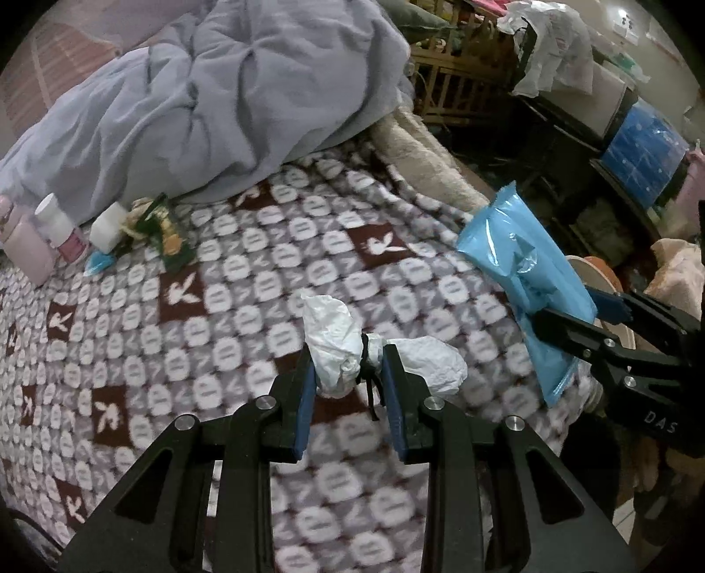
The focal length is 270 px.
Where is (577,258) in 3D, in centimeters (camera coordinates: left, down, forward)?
(-43.6, -5.7, 37.9)

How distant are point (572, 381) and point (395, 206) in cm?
23.5

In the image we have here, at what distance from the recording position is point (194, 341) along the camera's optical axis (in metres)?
0.200

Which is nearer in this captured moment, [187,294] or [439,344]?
[439,344]

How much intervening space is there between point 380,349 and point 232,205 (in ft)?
0.794

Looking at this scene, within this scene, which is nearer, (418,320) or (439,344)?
(439,344)

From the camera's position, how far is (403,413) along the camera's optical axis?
75 mm

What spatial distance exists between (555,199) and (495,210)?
4.643ft

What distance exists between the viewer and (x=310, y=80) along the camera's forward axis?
0.695ft

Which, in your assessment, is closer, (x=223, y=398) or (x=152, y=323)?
(x=223, y=398)

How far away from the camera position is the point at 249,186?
0.903ft

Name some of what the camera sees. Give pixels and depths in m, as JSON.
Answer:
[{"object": "grey duvet", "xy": [212, 93], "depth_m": 0.201}, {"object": "crumpled white tissue", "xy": [339, 353], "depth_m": 0.106}]

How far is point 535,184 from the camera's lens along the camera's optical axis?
1103 mm

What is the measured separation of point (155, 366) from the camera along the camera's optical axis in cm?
18.3

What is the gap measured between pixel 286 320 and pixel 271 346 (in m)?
0.024

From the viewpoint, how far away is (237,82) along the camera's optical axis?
0.680 ft

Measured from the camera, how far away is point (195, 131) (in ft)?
0.711

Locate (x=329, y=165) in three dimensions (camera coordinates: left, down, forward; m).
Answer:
(0.021, -0.140, 0.286)
